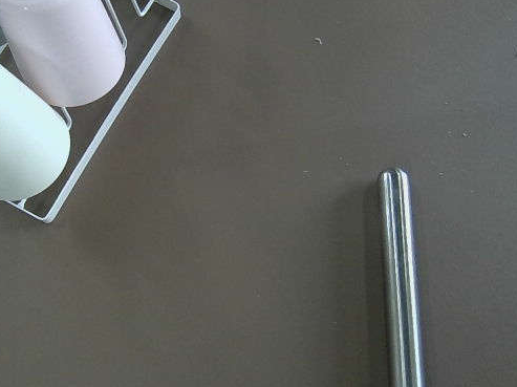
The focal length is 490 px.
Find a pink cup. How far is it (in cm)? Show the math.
Position in the image: (66, 49)
Edges: (10, 45), (101, 2)
Apparent size = √((101 - 10)² + (45 - 2)²) = 101 px
True size ≈ 6.2 cm
Depth = focal length × true size / apparent size = 490 × 6.2 / 101 = 30.1 cm
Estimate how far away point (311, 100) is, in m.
0.429
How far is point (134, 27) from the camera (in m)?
0.451
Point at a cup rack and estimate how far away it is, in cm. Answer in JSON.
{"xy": [134, 72], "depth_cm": 43.9}
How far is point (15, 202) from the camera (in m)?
0.416
